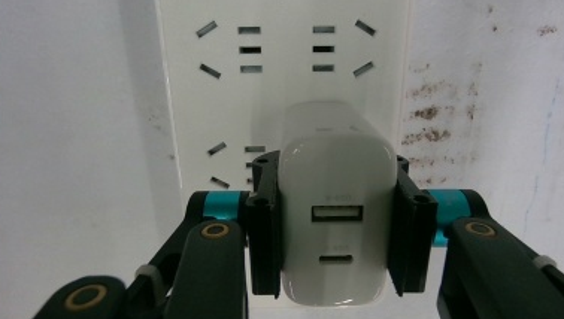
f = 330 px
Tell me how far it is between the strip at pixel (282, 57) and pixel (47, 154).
~12 cm.
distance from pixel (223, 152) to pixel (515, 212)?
~15 cm.
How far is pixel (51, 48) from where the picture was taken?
~14 cm.
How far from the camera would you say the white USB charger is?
~8 cm.
